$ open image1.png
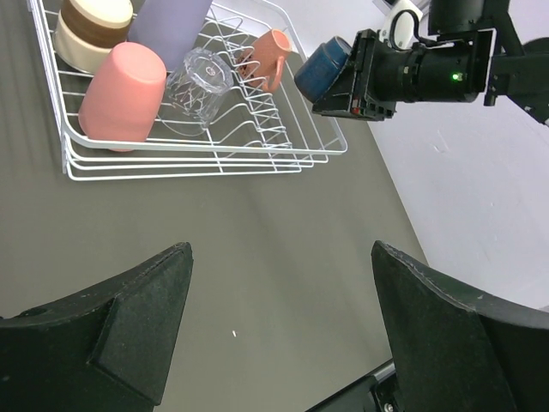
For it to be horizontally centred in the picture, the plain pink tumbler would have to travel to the right.
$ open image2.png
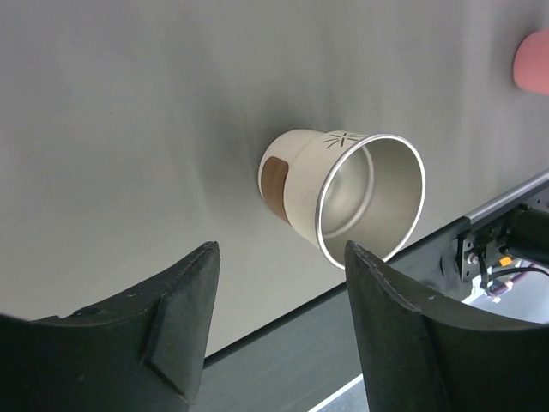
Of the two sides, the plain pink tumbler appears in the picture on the right.
